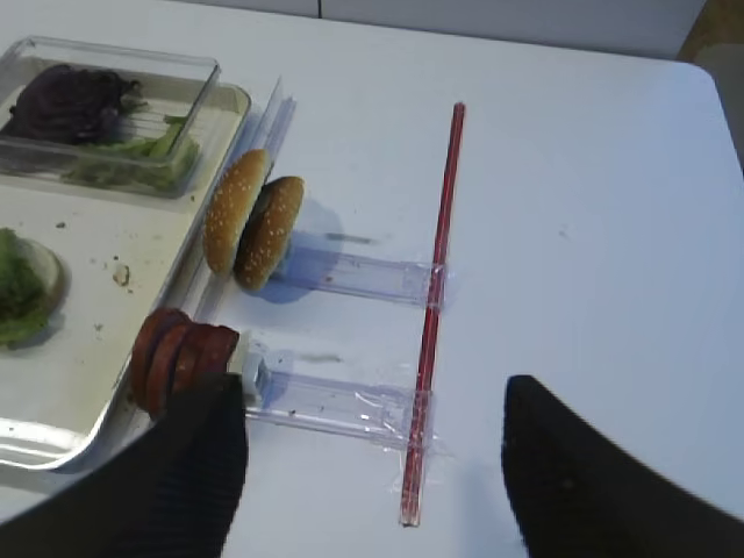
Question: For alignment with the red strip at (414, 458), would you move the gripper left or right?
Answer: Right

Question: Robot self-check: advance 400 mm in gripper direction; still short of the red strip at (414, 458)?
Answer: No

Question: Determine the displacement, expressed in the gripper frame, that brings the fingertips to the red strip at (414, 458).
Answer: 26 mm to the right, 177 mm down and 193 mm forward

